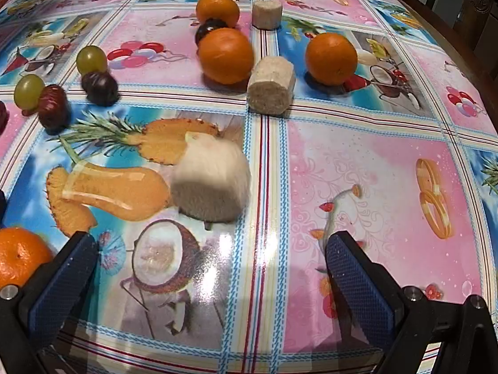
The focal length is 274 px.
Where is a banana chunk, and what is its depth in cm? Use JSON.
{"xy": [210, 178], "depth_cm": 10.4}
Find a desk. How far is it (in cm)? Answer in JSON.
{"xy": [368, 176], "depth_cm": 13.1}
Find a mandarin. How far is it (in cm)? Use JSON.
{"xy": [14, 256], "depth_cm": 8.2}
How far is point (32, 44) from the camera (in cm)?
22.5
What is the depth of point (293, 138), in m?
0.146
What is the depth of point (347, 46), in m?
0.152
